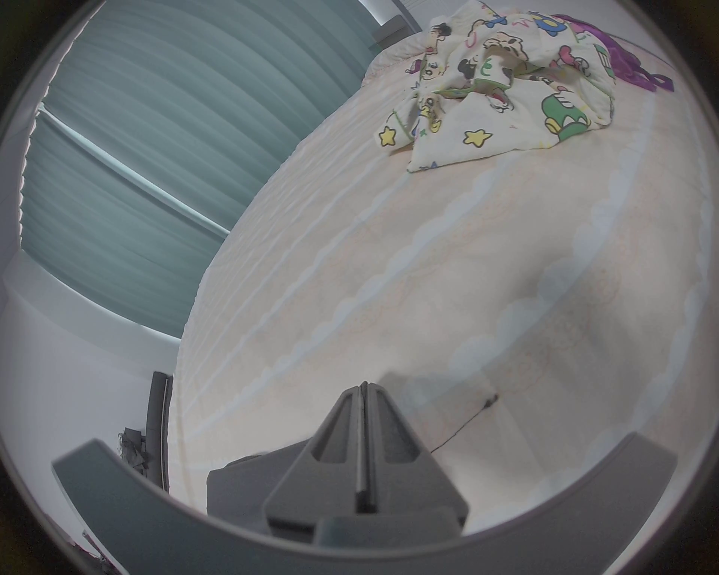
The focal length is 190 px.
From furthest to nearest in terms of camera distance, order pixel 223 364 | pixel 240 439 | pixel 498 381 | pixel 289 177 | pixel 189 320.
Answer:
pixel 189 320 > pixel 289 177 > pixel 223 364 > pixel 240 439 > pixel 498 381

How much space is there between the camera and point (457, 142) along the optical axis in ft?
0.40

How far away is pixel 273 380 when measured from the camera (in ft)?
0.55

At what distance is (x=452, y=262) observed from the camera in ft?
0.35

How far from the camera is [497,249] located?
0.305 feet

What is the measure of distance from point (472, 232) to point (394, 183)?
102 mm

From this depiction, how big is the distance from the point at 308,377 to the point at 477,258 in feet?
0.47

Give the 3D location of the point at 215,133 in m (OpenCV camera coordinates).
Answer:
(-0.879, -0.947, 0.815)

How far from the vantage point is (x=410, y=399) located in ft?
0.30

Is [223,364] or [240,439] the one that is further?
[223,364]

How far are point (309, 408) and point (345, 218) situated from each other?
18.2 centimetres

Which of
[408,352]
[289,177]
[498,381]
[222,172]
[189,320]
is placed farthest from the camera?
[222,172]

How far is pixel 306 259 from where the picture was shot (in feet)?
0.72

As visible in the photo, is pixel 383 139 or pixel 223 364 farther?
pixel 223 364

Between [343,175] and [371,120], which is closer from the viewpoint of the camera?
[343,175]

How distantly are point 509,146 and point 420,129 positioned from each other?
0.08 m

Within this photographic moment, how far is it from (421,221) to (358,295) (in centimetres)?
7.2

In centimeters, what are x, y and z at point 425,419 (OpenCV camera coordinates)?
(3.3, 6.5, 8.2)

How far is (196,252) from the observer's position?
1261 millimetres

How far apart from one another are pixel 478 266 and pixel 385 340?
0.07 meters

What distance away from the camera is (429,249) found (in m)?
0.12

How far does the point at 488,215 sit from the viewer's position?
4.05 inches

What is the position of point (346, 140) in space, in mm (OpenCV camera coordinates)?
(-25, -304, 341)
